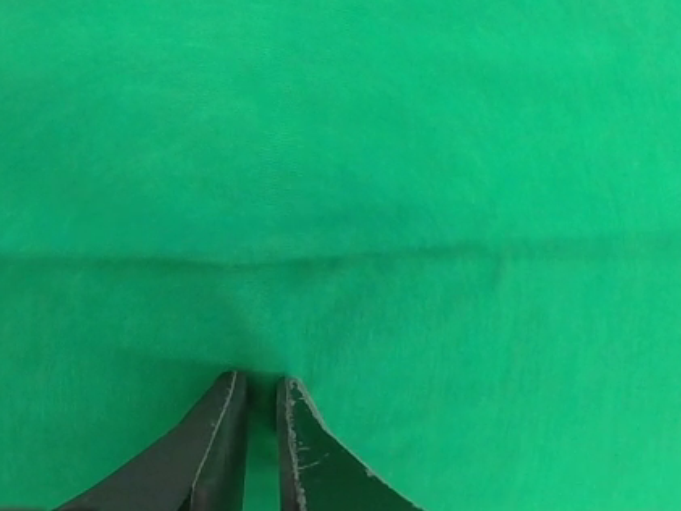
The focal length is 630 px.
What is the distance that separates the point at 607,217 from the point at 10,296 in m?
0.142

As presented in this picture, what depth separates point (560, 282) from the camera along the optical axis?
0.159 metres

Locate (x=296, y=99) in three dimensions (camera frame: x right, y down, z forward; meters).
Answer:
(-0.010, -0.035, 0.141)

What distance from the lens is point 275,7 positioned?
137 millimetres

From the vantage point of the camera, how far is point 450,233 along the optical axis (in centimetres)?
15.3

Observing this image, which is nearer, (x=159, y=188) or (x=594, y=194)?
(x=159, y=188)

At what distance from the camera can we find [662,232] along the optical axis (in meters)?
0.164

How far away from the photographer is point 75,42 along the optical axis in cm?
12.8

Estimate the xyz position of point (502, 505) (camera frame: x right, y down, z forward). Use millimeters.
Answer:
(41, 63, 159)

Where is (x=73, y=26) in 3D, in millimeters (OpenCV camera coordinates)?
(-55, -47, 128)

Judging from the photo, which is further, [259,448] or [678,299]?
[678,299]

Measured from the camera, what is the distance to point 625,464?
166 mm

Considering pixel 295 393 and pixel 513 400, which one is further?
pixel 513 400

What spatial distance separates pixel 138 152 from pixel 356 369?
69 millimetres

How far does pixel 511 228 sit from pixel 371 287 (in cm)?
3.8

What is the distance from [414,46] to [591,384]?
94 mm

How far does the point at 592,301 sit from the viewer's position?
0.162 metres

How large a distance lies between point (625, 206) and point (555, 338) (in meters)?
0.037

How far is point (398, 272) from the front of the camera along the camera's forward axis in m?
0.150

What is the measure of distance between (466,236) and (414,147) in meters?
0.025

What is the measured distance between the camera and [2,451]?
0.135 metres
